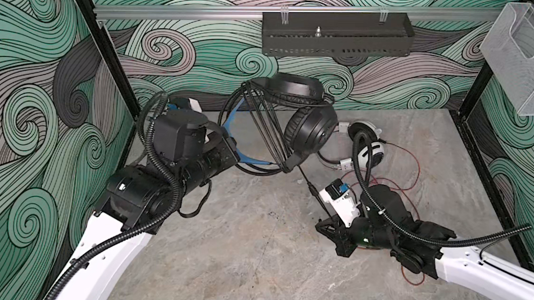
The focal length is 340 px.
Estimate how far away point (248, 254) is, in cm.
90.3
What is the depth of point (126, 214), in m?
0.414
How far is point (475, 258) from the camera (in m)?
0.524
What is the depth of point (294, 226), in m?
0.957
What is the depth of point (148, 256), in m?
0.901
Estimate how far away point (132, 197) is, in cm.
42.0
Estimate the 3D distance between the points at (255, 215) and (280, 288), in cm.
21.1
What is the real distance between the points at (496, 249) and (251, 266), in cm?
65.0
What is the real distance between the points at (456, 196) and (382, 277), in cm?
35.6
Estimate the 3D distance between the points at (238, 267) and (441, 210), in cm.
59.6
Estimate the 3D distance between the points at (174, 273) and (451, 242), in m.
0.658
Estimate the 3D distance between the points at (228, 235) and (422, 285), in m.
0.513
